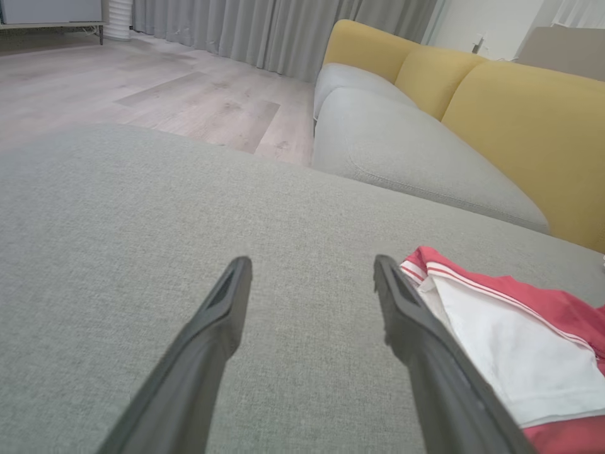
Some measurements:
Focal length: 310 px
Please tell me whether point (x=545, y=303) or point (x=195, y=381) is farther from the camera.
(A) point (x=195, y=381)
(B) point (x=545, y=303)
(B) point (x=545, y=303)
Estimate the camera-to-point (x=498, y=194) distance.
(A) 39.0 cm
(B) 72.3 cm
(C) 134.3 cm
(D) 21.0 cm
(B) 72.3 cm
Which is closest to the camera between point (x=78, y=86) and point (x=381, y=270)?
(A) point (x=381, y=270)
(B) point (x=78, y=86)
(A) point (x=381, y=270)
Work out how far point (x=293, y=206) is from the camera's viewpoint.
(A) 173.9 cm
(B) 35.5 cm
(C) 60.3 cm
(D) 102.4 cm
(B) 35.5 cm
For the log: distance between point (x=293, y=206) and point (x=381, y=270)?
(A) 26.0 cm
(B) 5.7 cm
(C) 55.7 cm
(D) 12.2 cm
(A) 26.0 cm
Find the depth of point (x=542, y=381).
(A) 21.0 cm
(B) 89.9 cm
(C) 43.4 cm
(A) 21.0 cm
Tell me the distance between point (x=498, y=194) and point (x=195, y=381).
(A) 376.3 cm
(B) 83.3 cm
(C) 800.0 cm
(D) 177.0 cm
(B) 83.3 cm
